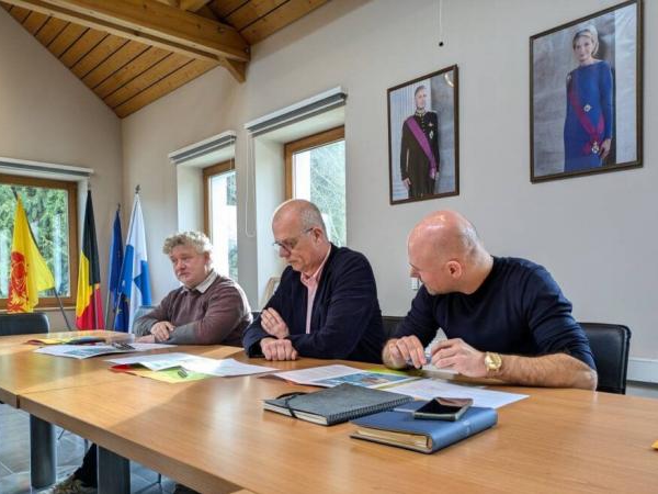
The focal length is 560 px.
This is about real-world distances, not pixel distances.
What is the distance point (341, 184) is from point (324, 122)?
43 cm

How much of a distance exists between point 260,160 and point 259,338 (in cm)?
244

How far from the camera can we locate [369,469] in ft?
2.42

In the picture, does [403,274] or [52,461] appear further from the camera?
[403,274]

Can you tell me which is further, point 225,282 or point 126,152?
point 126,152

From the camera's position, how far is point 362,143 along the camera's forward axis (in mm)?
3310

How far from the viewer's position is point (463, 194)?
2771mm

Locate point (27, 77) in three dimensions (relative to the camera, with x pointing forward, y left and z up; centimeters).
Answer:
(497, 267, 150)

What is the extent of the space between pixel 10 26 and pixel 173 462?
5300 millimetres

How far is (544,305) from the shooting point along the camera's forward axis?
1.39 meters

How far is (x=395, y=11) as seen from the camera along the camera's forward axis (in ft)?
10.2

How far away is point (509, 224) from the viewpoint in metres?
2.59

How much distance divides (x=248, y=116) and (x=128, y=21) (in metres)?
1.02

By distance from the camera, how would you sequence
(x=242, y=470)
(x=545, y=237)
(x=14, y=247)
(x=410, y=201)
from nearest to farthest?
(x=242, y=470)
(x=545, y=237)
(x=410, y=201)
(x=14, y=247)

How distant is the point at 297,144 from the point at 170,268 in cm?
170

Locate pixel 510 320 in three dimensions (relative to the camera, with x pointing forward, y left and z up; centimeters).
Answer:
(146, -47, -19)

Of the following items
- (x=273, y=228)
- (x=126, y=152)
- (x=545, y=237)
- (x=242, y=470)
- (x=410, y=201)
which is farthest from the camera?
(x=126, y=152)

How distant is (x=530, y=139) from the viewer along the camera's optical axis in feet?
8.17

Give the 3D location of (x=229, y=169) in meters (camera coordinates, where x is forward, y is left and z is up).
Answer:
(4.69, 0.83, 0.64)

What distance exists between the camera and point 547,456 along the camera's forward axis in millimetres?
771

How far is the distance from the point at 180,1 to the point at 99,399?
335 centimetres

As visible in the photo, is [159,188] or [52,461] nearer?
[52,461]

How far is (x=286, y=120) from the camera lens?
3.72m
